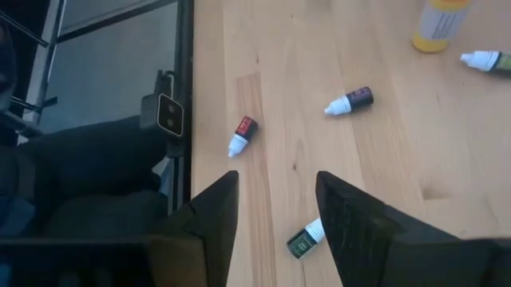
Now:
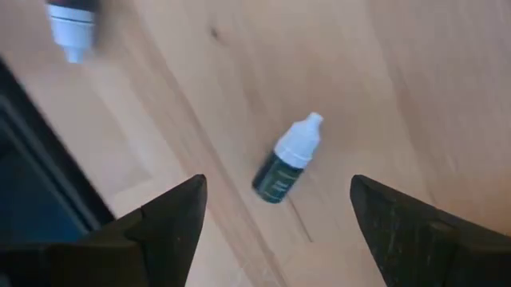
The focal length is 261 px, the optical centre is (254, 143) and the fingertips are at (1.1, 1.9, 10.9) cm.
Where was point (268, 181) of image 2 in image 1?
[297, 241]
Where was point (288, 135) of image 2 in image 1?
[314, 221]
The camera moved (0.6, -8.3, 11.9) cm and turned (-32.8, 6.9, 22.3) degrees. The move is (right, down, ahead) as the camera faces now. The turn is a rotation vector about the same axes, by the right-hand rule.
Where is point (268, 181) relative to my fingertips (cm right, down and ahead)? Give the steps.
Match in image 1: (297, 241)
Lens distortion: small
Without the rotation = (297, 241) rotated by (32.8, -6.9, -22.3) degrees = (268, 73)
Disparity in y = 73 - 181 = -108 px
Pixels from centre = 73 - 143 = -70 px
Depth = (focal length * move down - pixels from centre * move ahead) / disparity = (261 * (-8.3) - (-70) * 11.9) / (-108) = (-2166.3 - (-833)) / (-108) = -1333.3 / (-108) = 12.3 cm
Right of the camera = (x - centre x) * depth / focal length = (268 - 254) * 12.3 / 261 = 0.7 cm
Down from the camera = (y - centre y) * depth / focal length = (181 - 143) * 12.3 / 261 = 1.8 cm
From the fingertips = (right, down, depth) - fingertips = (0.7, 1.8, 12.3) - (1.1, 1.9, 10.9) = (-0.4, -0.1, 1.4) cm
Between the fingers? maybe
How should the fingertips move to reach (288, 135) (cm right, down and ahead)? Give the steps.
Match in image 1: (314, 221)
Lens distortion: small
Without the rotation = (314, 221) rotated by (32.8, -6.9, -22.3) degrees = (278, 48)
Disparity in y = 48 - 135 = -87 px
Pixels from centre = 48 - 143 = -95 px
Depth = (focal length * move down - pixels from centre * move ahead) / disparity = (261 * (-8.3) - (-95) * 11.9) / (-87) = (-2166.3 - (-1130.5)) / (-87) = -1035.8 / (-87) = 11.9 cm
Right of the camera = (x - centre x) * depth / focal length = (288 - 254) * 11.9 / 261 = 1.6 cm
Down from the camera = (y - centre y) * depth / focal length = (135 - 143) * 11.9 / 261 = -0.4 cm
From the fingertips = (right, down, depth) - fingertips = (1.6, -0.4, 11.9) - (1.1, 1.9, 10.9) = (0.5, -2.3, 1.0) cm
Between the fingers? no
